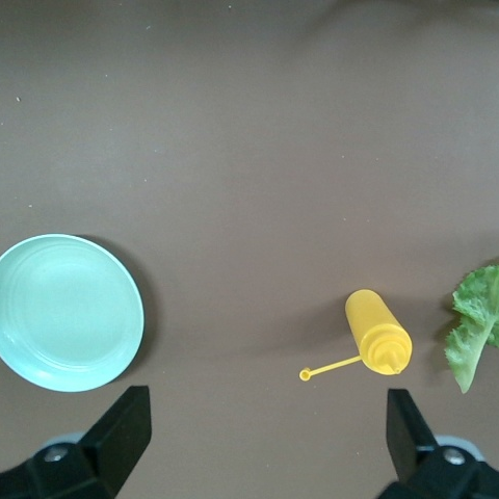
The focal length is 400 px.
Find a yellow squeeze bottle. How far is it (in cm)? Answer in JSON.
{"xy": [383, 340], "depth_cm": 36.1}
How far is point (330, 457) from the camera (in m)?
0.534
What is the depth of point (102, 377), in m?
0.510
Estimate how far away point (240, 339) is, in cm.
51.3
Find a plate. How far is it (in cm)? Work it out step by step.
Location: (63, 311)
Opposite edges: (63, 235), (63, 391)
Size in the image = 391 − 235 = 156 px
Actual size ≈ 20.1 cm
Depth = focal length × actual size ÷ size in the image = 400 × 20.1 ÷ 156 = 51.5 cm
